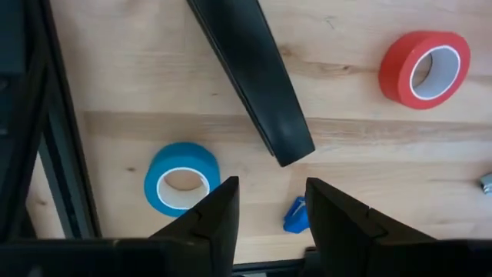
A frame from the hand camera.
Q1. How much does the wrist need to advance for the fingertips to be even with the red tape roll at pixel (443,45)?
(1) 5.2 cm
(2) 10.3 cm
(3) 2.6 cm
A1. 2

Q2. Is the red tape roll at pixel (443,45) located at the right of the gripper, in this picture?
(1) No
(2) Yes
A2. 2

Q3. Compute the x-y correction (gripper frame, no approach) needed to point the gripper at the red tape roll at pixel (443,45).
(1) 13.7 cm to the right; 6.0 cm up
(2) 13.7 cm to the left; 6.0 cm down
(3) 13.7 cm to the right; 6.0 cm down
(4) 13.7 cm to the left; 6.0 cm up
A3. 1

